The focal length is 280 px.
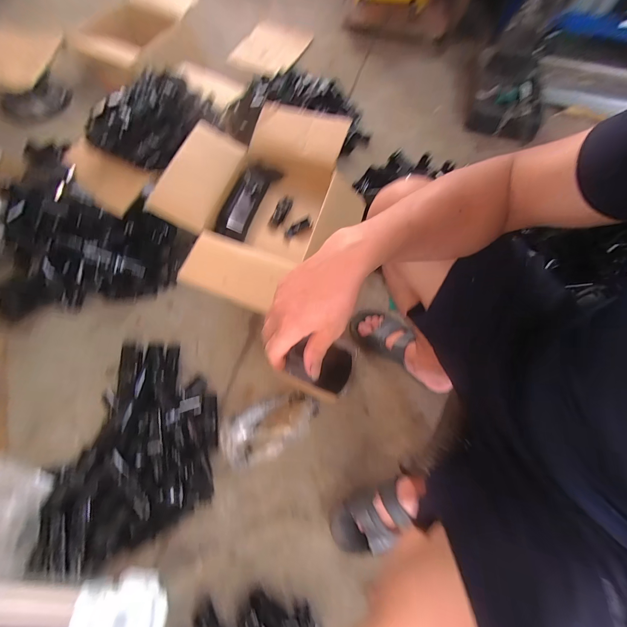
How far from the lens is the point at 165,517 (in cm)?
57.1

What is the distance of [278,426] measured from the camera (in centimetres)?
66.0

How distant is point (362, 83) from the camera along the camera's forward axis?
1233 mm

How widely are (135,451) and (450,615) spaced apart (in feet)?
1.999

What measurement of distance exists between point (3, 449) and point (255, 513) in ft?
1.788

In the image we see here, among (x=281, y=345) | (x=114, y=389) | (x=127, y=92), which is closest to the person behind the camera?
(x=281, y=345)

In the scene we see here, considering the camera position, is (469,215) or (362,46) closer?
(469,215)

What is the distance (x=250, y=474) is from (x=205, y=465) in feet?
0.327

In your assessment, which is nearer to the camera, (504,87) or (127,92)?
(127,92)

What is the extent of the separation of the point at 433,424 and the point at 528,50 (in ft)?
4.880

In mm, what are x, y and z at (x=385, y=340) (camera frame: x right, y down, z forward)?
(178, 70, 707)

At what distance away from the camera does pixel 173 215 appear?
2.293ft

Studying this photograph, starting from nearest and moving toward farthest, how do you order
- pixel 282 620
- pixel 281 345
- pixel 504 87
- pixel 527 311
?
pixel 281 345
pixel 527 311
pixel 282 620
pixel 504 87

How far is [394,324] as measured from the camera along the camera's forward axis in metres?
0.740

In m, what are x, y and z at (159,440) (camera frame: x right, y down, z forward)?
(-0.330, 0.273, 0.596)

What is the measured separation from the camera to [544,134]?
1.204 m

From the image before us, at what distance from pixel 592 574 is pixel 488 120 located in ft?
4.256

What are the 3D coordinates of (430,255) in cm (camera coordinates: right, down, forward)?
(14.6, -7.1, 35.8)

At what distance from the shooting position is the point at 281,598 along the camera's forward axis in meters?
0.552

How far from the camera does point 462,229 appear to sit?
13.22 inches

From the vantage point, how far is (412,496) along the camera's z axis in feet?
1.819

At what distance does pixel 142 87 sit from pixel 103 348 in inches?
29.04

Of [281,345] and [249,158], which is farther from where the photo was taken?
[249,158]
